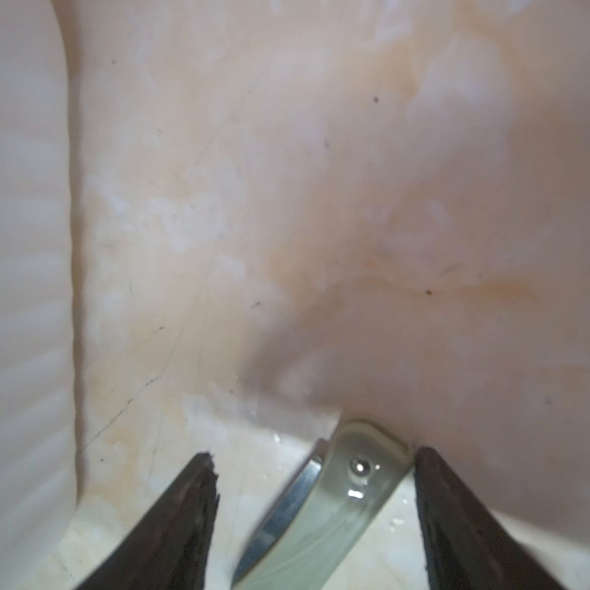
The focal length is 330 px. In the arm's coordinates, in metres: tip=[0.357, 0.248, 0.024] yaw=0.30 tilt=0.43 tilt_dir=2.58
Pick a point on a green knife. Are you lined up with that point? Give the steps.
Green knife: at (367, 475)
Going straight down, the gripper lands at: (316, 465)
Gap right in the image ≈ 0.016 m
Gap up in the image ≈ 0.001 m
Image right, in the arm's axes = (cos(yaw), sin(yaw)) = (cos(0.30), sin(0.30)) = (0.955, 0.296)
Image up, in the arm's axes = (-sin(yaw), cos(yaw)) = (-0.296, 0.955)
Move = gap right × image right + gap up × image up = 0.016 × (0.955, 0.296) + 0.001 × (-0.296, 0.955) = (0.015, 0.006) m
New position = tip + move = (0.357, 0.248) + (0.015, 0.006) = (0.372, 0.254) m
Distance to move = √(0.015² + 0.006²) = 0.016 m
Lined up (within 0.02 m)? 0.016 < 0.02, so yes
